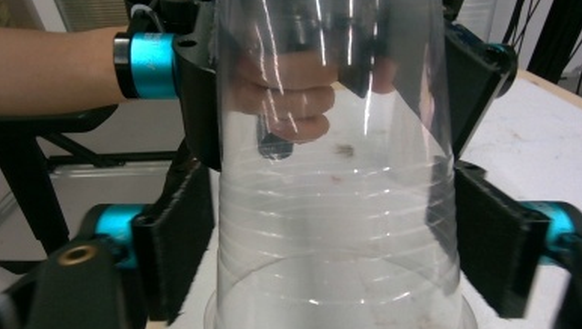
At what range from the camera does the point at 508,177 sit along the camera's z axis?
331 millimetres

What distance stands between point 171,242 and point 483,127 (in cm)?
44.0

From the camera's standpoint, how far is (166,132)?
6.380ft

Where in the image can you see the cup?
[340,210]

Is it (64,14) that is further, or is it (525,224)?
(64,14)

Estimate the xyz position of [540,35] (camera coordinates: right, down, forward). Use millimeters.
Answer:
(923, -477, 1217)

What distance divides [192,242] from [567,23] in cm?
152.8

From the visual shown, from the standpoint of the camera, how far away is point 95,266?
5.8cm

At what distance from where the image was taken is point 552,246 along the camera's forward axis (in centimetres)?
6.6

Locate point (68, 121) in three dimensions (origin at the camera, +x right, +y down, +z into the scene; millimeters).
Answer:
(-274, -53, 397)

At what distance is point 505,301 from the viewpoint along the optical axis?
0.071m

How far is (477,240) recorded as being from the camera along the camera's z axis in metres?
0.080

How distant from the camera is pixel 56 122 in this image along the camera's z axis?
15.81 inches

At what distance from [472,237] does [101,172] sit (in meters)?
1.874

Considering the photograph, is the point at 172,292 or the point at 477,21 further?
the point at 477,21

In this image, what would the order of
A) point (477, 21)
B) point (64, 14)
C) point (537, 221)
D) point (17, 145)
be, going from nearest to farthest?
point (537, 221)
point (477, 21)
point (17, 145)
point (64, 14)

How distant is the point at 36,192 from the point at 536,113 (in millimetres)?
743

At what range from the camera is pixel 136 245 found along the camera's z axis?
0.224 ft
